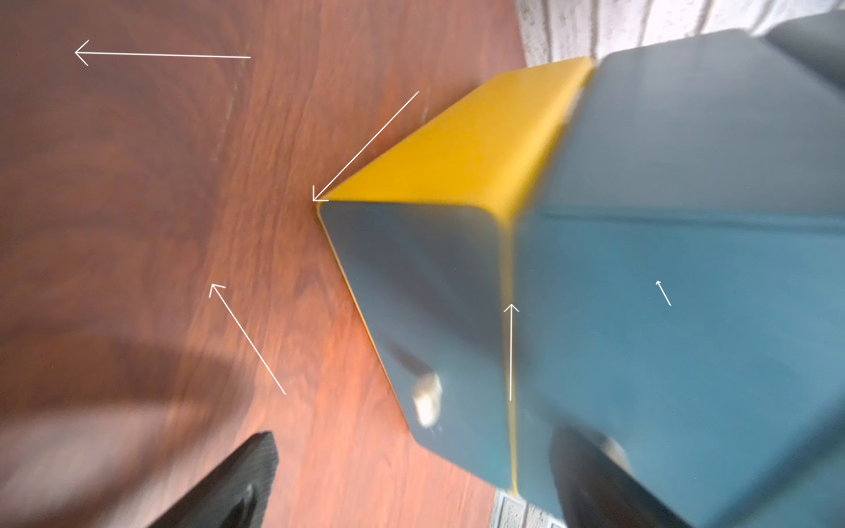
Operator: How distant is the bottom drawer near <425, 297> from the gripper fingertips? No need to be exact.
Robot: 4 centimeters
